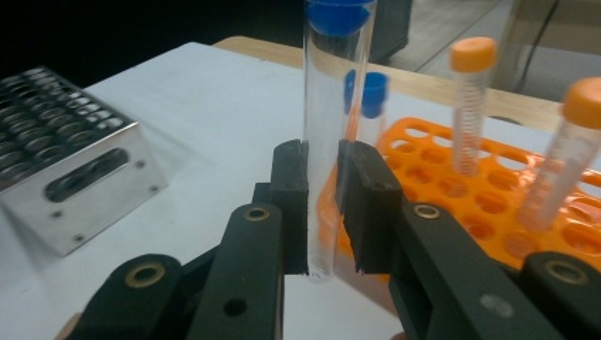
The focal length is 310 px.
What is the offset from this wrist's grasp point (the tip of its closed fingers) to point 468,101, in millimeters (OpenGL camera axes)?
(85, 45, -58)

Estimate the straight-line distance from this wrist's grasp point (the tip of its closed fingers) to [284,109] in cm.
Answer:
28.3

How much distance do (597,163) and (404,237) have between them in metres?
0.30

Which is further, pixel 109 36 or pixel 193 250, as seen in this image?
pixel 109 36

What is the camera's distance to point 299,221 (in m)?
0.08

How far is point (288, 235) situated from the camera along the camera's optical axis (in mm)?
80

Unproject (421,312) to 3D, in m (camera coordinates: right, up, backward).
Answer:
(0.027, -0.032, -0.068)

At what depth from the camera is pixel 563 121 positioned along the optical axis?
5.01 inches

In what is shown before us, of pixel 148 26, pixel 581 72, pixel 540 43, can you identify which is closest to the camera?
pixel 148 26

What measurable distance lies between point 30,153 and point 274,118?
22.7 cm

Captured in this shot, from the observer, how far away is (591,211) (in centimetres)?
17.3

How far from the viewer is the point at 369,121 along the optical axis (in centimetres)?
16.4

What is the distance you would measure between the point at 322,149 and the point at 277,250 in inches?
1.12

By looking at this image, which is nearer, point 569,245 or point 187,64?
point 569,245

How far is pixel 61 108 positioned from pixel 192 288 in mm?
307

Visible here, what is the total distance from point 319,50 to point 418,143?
0.628 ft

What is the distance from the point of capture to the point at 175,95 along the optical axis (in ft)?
1.44

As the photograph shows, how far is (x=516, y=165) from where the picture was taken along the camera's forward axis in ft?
0.72

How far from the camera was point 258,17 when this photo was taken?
1.14 metres

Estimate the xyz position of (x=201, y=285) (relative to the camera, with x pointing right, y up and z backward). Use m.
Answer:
(-0.021, -0.025, -0.066)

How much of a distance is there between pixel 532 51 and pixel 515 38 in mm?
83

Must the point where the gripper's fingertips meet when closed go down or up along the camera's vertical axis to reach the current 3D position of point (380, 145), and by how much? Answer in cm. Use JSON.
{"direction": "up", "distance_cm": 2.5}

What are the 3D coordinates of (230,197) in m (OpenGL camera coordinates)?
(-0.063, -0.025, -0.281)

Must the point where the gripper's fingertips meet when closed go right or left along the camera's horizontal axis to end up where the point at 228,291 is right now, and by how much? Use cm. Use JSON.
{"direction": "left", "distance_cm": 2.1}

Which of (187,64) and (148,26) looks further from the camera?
(148,26)

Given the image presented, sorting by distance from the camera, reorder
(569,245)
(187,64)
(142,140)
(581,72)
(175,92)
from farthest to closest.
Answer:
(581,72) → (187,64) → (175,92) → (142,140) → (569,245)

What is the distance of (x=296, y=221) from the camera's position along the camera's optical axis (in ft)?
0.26
